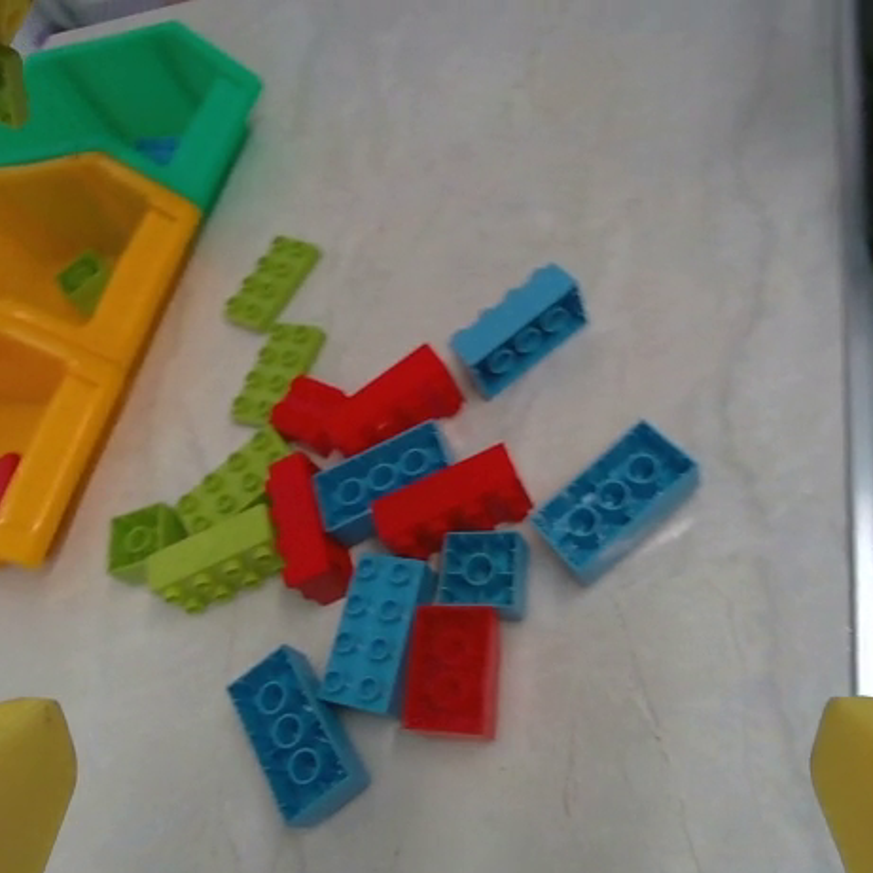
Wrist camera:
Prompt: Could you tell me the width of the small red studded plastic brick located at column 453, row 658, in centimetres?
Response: 3 cm

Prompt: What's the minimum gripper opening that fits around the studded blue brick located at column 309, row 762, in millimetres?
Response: 35 mm

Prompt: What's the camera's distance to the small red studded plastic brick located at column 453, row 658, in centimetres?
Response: 29 cm

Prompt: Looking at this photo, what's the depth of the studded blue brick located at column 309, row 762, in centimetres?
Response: 29 cm

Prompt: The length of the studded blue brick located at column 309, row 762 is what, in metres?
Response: 0.07 m

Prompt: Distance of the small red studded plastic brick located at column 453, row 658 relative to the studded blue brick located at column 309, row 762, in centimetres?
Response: 7 cm

